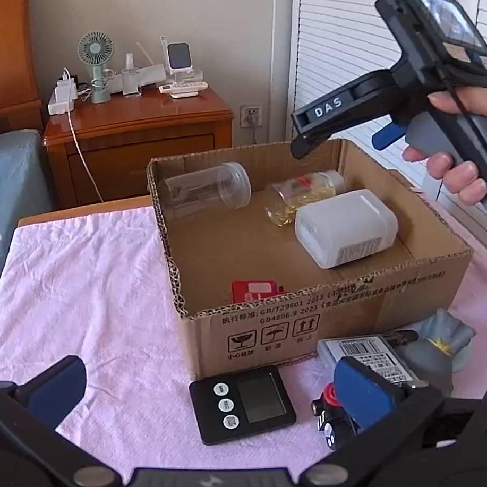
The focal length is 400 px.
the black timer how wide
Use m. No need to be exact.
Around 0.07 metres, I'd say.

Depth to the pink cloth near <83, 287>, please. Use m. No need to be exact.
Its depth is about 0.38 metres.

How far away does the grey figurine sit from the point where this was shot? Use m. No need to be exact.
Close to 0.25 metres.

